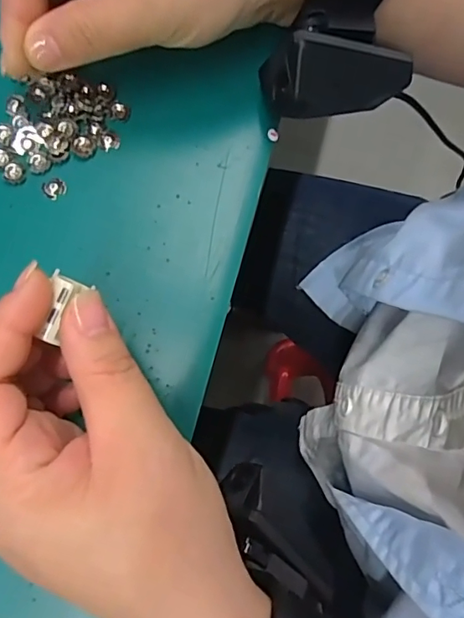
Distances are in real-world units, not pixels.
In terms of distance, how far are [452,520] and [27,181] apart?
23.3 cm

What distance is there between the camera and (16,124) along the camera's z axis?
0.239 m

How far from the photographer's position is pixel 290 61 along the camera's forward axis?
218 mm

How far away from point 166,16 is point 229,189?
0.076 meters

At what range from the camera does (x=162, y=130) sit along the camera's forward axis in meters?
0.247

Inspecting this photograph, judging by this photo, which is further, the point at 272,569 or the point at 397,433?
the point at 397,433

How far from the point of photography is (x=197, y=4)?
0.199 meters

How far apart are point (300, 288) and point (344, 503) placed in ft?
0.791

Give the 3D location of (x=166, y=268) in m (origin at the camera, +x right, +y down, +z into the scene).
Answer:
(-0.030, -0.018, 0.232)

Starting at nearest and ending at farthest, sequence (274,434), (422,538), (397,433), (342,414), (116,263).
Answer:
(422,538) → (116,263) → (397,433) → (342,414) → (274,434)

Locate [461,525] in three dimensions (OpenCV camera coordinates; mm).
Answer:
(89, 84, 197)

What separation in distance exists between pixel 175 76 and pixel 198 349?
133 millimetres

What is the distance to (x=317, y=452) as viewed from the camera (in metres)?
0.381

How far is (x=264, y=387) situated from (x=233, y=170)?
2.434ft

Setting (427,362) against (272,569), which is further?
(427,362)

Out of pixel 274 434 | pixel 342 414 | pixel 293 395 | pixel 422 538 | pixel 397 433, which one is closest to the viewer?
pixel 422 538

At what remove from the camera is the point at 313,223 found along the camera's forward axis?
1.563ft

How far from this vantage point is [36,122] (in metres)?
0.239

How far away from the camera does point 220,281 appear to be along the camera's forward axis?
233 mm

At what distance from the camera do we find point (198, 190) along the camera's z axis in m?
0.241

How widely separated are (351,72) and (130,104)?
10.5cm

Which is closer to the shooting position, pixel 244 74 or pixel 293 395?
pixel 244 74

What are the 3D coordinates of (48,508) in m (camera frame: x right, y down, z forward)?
(-0.051, 0.055, 0.140)
